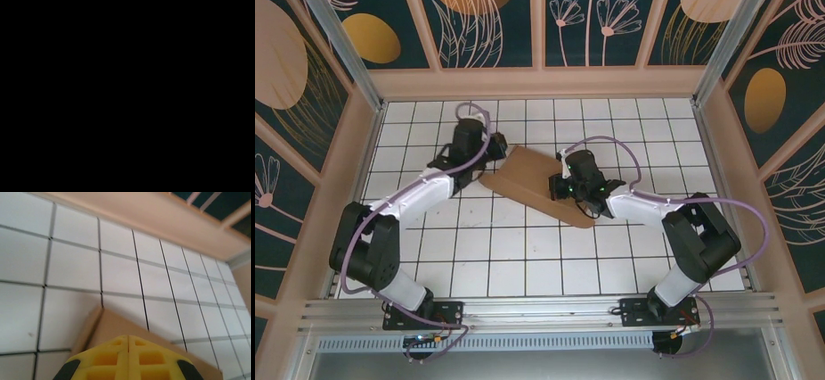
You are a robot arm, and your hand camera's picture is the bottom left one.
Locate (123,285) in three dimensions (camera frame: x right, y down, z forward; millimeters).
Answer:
(-1, -4, 336)

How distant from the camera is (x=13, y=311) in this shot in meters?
0.217

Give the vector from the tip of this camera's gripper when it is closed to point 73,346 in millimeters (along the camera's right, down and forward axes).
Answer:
(-80, 58, 144)

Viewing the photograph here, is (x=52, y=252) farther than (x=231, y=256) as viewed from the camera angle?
No

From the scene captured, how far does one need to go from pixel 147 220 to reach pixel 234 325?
17.06 inches

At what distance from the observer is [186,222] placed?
0.474 meters

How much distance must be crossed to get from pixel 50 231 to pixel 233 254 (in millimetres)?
720

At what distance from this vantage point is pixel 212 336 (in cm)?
41.7

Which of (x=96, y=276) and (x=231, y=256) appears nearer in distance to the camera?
(x=96, y=276)

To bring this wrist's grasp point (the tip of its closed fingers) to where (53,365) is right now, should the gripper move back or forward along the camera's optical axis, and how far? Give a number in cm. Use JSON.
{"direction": "forward", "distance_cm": 12.1}

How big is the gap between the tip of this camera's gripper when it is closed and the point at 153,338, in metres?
0.188

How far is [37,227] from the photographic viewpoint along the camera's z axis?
0.288 metres

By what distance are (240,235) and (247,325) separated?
32.7 cm

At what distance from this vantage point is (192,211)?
17.37 inches

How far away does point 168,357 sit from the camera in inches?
2.58

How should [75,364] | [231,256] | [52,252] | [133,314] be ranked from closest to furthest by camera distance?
1. [75,364]
2. [52,252]
3. [133,314]
4. [231,256]

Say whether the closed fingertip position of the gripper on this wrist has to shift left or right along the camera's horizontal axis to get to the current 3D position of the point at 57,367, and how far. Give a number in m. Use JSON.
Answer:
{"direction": "left", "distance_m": 0.096}

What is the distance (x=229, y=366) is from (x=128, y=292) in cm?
33.6

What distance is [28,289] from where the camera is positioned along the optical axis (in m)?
0.238

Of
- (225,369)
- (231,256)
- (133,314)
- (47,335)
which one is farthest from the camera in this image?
(231,256)

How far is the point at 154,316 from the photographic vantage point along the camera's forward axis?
34.2 centimetres

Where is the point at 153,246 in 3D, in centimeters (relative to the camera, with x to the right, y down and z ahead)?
(8.5, -11.8, 45.0)

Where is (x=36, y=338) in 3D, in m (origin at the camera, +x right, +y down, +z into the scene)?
(-0.125, 0.073, 0.217)

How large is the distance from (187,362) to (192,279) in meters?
0.462

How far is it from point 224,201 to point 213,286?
0.259 m

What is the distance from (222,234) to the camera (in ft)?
1.793

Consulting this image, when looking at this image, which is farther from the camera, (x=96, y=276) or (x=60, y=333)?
(x=96, y=276)
